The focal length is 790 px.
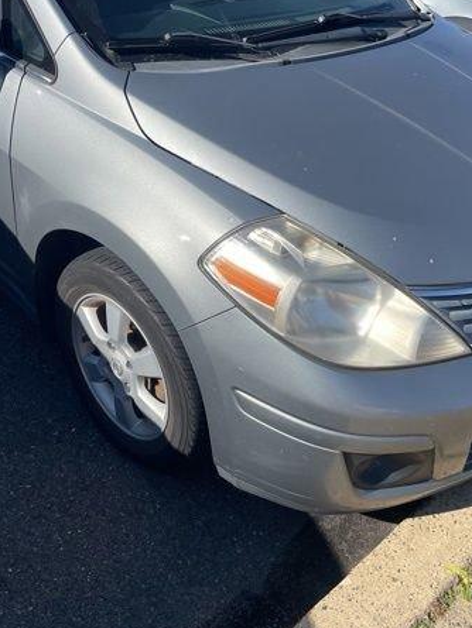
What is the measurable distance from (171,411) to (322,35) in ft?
4.37

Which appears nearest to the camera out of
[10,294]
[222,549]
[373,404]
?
[373,404]

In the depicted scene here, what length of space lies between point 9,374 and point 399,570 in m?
1.50

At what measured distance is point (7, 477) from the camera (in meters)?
2.43

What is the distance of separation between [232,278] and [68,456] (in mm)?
976

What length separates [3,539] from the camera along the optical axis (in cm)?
223

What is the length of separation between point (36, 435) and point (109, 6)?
4.51ft

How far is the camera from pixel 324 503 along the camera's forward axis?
6.57 feet

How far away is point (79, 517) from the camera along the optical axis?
2308 millimetres

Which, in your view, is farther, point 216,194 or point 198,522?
point 198,522

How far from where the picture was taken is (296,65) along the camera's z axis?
7.80 ft

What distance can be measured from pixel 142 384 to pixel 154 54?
97 centimetres

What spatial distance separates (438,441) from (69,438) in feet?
4.06

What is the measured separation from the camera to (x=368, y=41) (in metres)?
2.62

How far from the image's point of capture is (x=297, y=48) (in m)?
2.47

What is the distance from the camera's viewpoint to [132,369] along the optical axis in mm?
2293

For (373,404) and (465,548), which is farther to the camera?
(465,548)

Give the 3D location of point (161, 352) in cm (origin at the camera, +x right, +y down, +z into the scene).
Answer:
(-20, 10, 210)

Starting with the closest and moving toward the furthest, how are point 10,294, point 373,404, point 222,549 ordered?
point 373,404, point 222,549, point 10,294

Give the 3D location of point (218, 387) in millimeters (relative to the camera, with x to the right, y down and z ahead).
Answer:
(-44, 183, 1960)

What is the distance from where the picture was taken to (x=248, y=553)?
2227mm

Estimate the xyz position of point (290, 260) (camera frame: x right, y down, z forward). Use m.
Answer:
(0.13, -0.13, 1.86)
